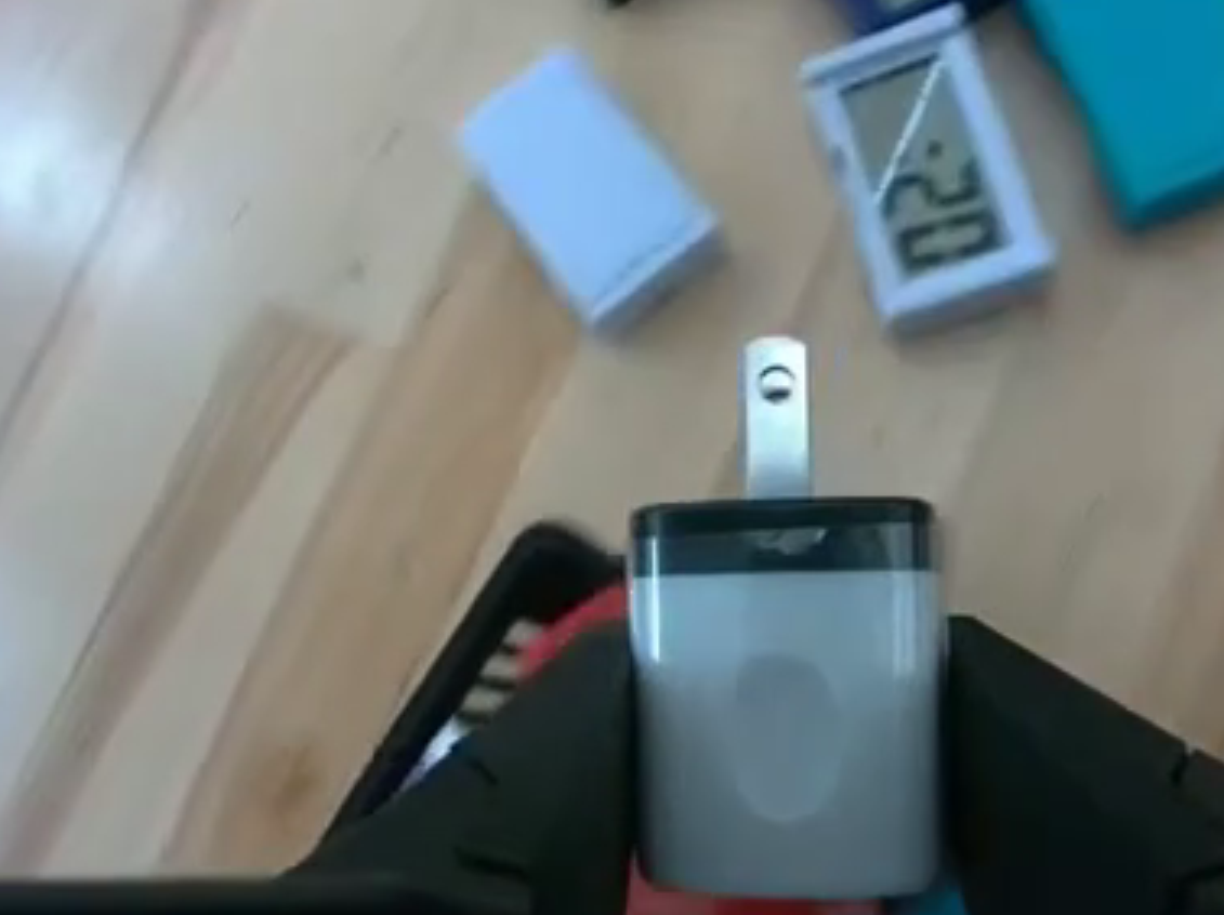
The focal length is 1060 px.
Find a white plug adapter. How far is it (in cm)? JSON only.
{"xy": [780, 689], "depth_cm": 8.9}
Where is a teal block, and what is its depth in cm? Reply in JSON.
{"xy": [1163, 53], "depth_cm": 20.7}
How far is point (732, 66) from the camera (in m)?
0.245
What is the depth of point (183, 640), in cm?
25.2
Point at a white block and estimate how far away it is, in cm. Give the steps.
Location: (589, 186)
Endpoints: (522, 238), (646, 139)
Span in pixels = √((646 - 522)² + (238 - 139)²) = 159 px
Physical span ≈ 3.5 cm
Distance = focal length · physical span / span in pixels = 1060 · 3.5 / 159 = 23.3 cm
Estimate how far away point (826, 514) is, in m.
0.090
